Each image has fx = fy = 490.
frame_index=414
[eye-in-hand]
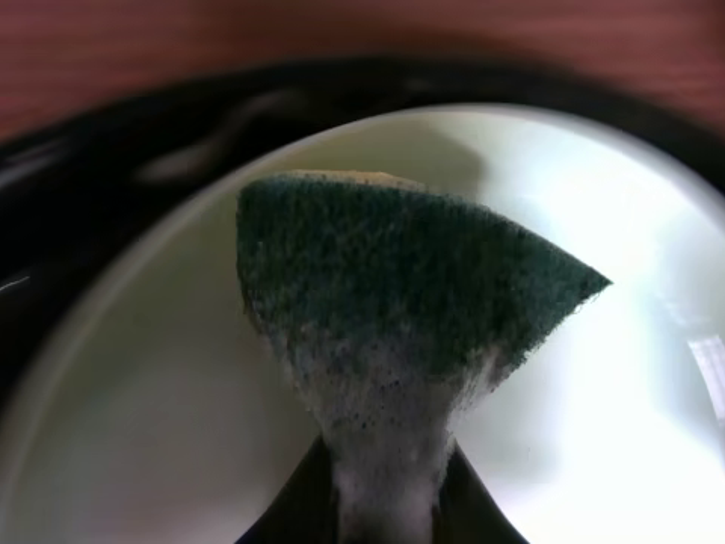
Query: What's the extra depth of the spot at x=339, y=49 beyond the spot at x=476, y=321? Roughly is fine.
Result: 5 cm behind.
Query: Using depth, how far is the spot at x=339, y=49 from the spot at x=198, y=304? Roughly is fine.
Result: ~7 cm
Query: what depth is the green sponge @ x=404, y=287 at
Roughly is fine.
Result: Approximately 7 cm.
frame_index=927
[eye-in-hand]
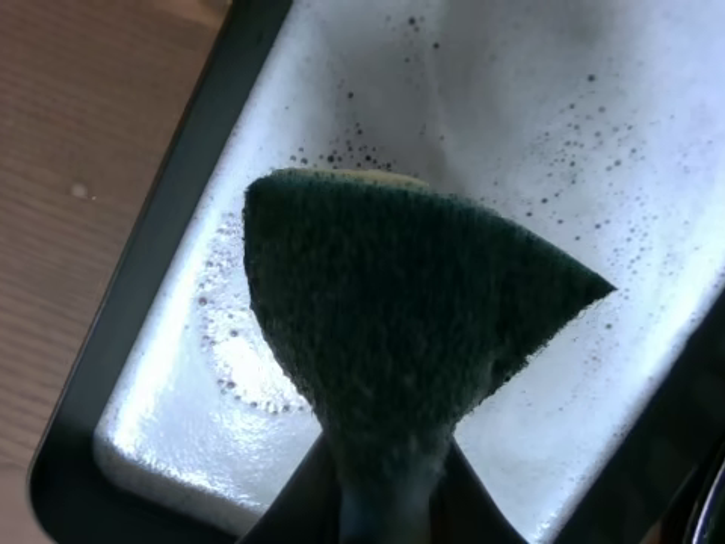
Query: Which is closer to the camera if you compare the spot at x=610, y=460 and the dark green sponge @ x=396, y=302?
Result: The dark green sponge @ x=396, y=302 is the nearer one.
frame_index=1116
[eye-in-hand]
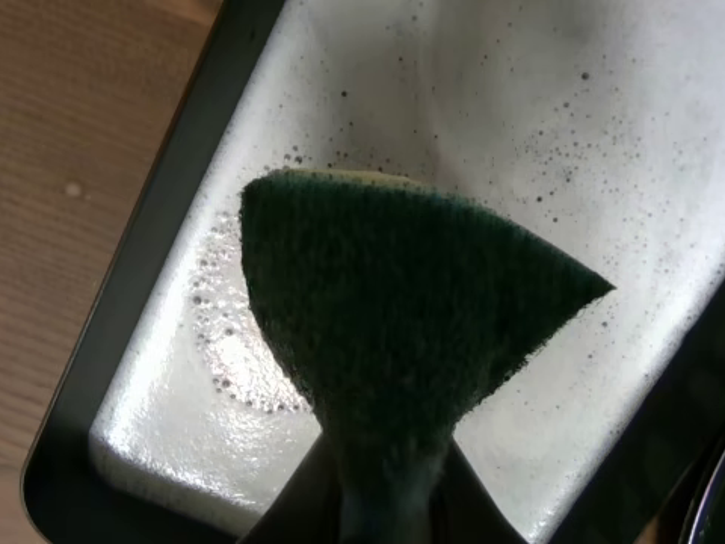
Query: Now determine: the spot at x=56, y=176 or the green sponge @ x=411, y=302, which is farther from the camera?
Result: The spot at x=56, y=176, I'd say.
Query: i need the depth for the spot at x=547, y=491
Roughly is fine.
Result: The spot at x=547, y=491 sits about 19 cm away.
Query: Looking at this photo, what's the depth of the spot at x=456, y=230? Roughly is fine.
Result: Close to 7 cm.
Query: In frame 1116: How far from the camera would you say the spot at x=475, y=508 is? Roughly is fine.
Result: Around 6 cm.
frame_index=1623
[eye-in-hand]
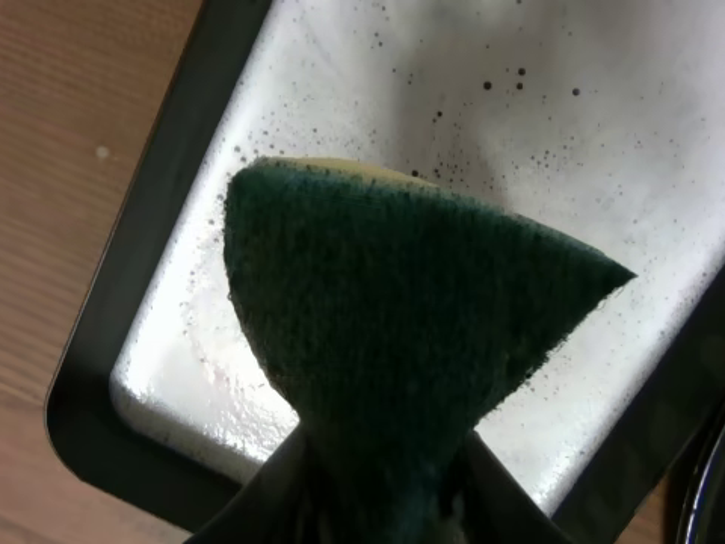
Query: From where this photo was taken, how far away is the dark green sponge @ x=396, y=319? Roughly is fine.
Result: Depth: 7 cm.
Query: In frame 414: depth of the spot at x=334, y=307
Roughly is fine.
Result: Roughly 7 cm.
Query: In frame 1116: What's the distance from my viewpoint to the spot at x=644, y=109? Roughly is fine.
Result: 16 cm or so.
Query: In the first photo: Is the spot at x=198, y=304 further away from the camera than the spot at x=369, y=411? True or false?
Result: true
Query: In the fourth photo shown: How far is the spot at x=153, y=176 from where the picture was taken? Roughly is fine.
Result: About 16 cm.
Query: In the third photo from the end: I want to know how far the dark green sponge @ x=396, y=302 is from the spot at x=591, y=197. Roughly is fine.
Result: About 13 cm apart.
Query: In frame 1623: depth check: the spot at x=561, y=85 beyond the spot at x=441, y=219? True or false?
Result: true
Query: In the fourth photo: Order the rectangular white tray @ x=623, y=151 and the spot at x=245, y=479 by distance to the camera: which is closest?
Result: The rectangular white tray @ x=623, y=151, it seems.
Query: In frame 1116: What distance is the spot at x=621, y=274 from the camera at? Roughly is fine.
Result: About 17 cm.
